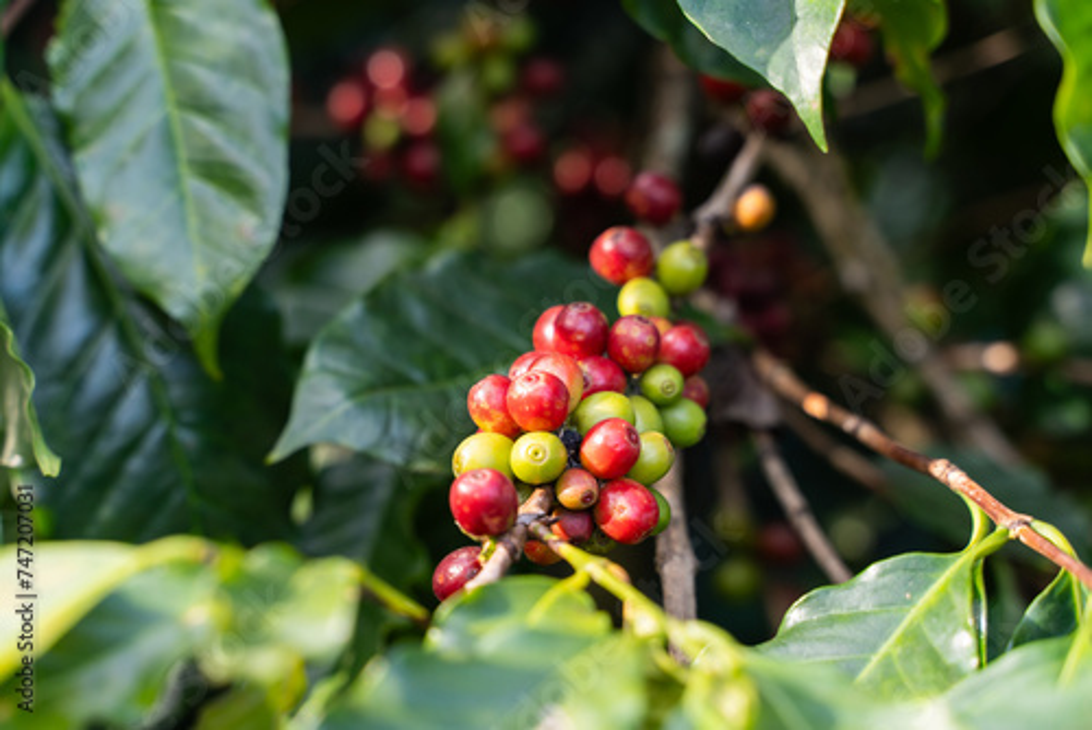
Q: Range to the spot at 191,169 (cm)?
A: 36.0 centimetres.
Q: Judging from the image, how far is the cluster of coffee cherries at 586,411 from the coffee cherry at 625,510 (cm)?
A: 2.6 centimetres.
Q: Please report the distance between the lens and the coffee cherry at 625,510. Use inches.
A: 11.2 inches.
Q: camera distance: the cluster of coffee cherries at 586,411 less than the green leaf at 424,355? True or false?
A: True.
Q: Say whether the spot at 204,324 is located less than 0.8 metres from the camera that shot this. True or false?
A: True.
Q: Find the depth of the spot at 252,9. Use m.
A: 0.364 metres.
